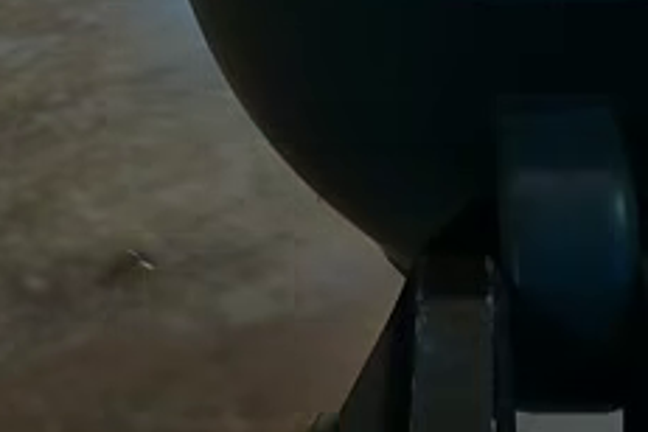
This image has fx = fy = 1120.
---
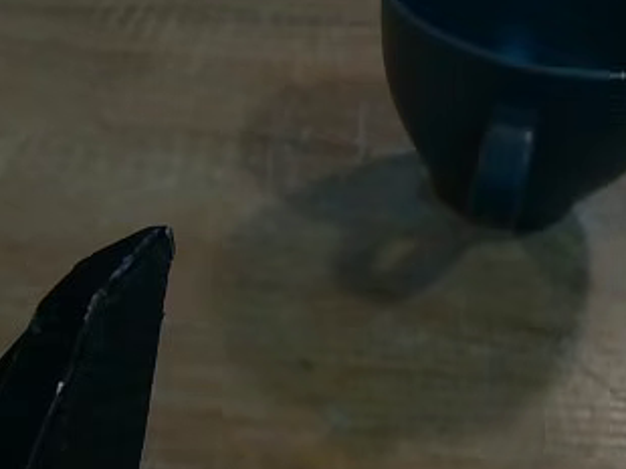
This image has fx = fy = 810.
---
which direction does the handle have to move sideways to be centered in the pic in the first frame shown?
Left.
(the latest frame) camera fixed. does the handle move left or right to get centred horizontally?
Left.
